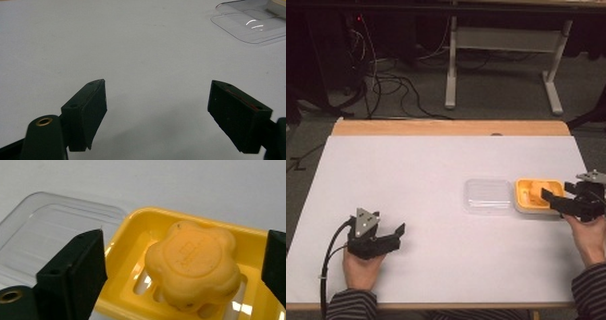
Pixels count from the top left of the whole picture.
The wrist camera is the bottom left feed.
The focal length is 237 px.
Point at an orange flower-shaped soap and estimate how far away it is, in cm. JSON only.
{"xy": [192, 264], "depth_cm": 14.8}
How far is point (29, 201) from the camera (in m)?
0.28
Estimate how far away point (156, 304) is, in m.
0.17
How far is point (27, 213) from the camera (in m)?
0.27
